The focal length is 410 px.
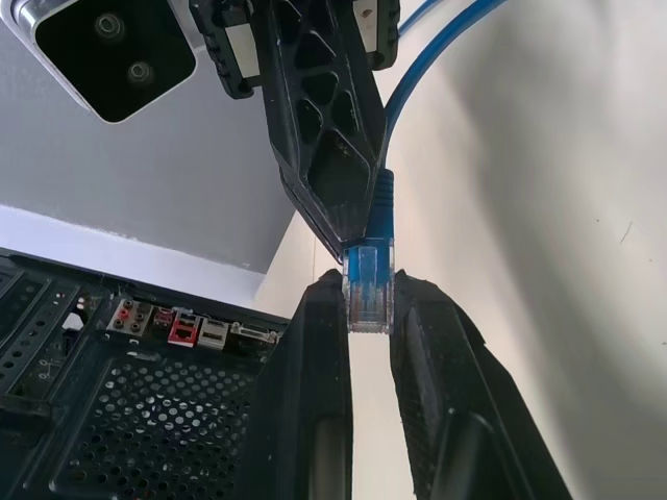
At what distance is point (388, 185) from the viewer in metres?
0.092

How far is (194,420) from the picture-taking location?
0.259 meters

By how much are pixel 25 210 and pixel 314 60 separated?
1.005 metres

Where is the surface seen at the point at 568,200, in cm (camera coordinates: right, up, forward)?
(8.6, 1.9, 14.8)

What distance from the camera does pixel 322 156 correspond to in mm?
89

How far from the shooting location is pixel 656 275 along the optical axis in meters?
0.112

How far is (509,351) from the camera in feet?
0.510

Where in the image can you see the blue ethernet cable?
(367,282)

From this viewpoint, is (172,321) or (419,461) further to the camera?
(172,321)

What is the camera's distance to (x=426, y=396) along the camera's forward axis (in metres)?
0.066

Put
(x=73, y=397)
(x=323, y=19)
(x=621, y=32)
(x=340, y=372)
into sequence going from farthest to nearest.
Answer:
1. (x=73, y=397)
2. (x=621, y=32)
3. (x=323, y=19)
4. (x=340, y=372)

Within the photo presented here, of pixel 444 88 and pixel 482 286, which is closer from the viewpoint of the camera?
pixel 482 286

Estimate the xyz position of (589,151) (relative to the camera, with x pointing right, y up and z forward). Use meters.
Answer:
(0.092, 0.036, 0.145)

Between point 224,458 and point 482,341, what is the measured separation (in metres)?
0.226

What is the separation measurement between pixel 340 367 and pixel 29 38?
126 mm

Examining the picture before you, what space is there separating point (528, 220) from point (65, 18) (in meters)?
0.172

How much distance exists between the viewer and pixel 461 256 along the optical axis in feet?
0.663

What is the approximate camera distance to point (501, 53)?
21.9cm
